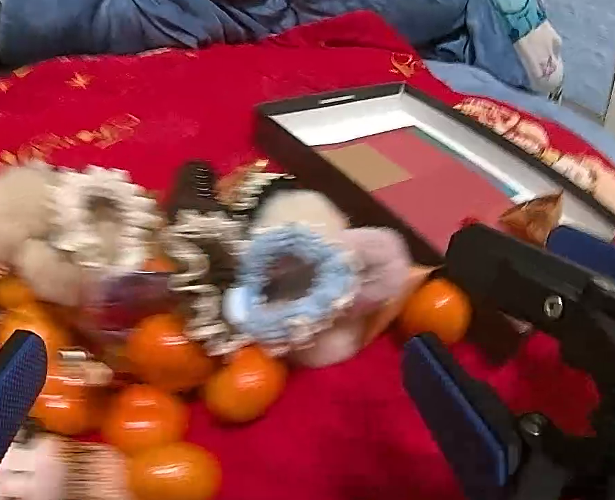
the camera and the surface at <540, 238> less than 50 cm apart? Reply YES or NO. YES
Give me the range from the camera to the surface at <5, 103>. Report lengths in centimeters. Roughly 43.0 cm.
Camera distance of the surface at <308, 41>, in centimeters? Maybe 67.6 cm.
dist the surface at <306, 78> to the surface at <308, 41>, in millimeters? Around 180 mm, point to point.
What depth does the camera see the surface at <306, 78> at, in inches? Looks like 21.6 in.
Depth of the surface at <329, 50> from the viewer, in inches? The surface at <329, 50> sits about 24.8 in away.
